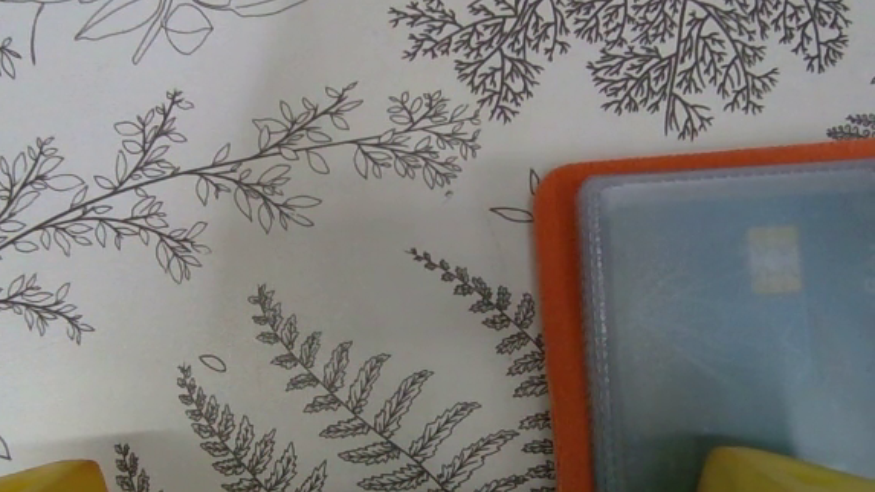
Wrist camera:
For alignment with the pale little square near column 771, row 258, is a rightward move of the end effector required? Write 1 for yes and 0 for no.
1

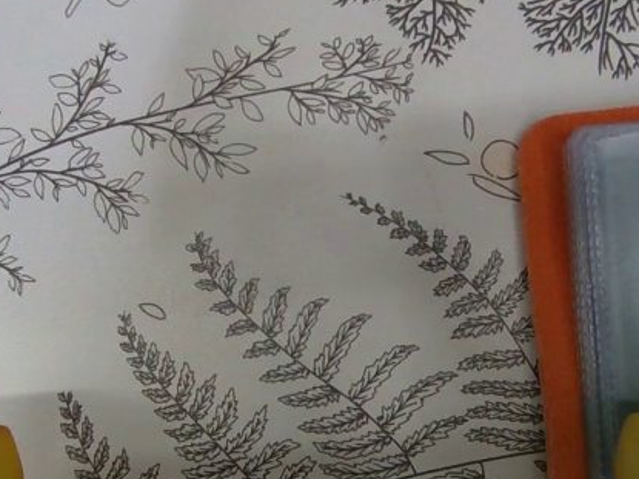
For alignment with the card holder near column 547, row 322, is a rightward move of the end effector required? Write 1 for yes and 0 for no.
1

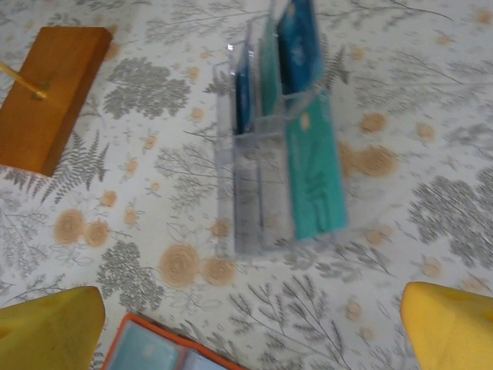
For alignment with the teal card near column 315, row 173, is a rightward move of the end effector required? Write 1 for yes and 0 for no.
1

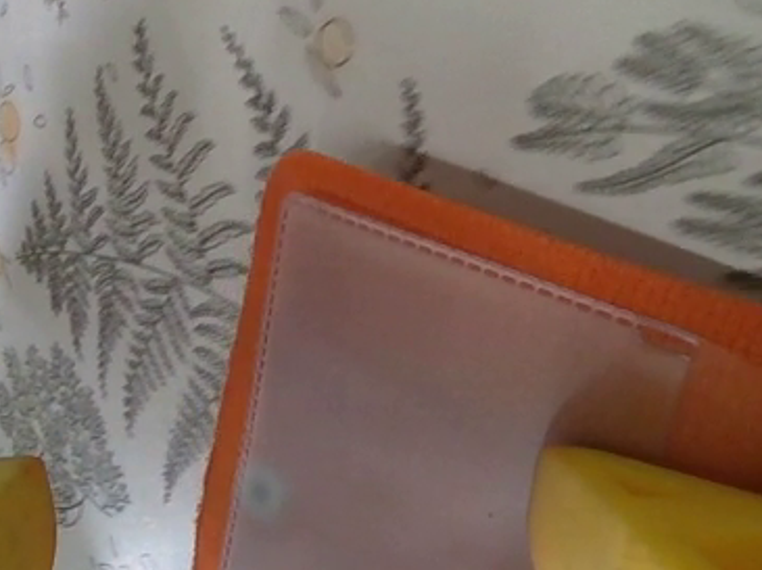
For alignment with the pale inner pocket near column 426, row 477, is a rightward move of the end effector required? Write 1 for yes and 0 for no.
1

